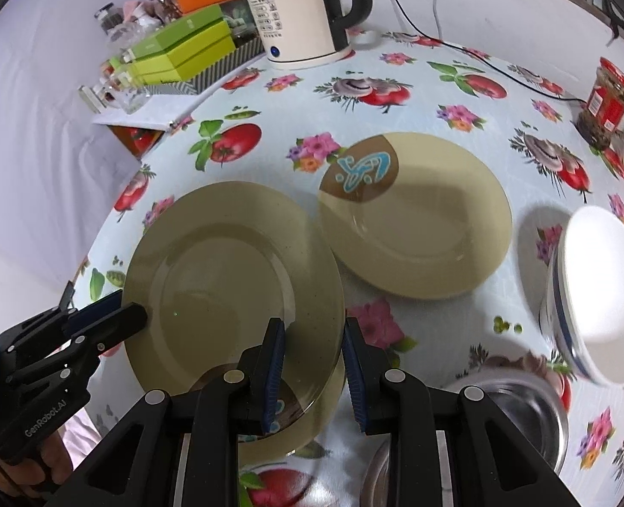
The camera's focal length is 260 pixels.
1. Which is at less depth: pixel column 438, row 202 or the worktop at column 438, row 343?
the worktop at column 438, row 343
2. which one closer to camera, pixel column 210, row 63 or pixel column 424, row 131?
pixel column 424, row 131
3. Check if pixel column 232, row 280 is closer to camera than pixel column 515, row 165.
yes
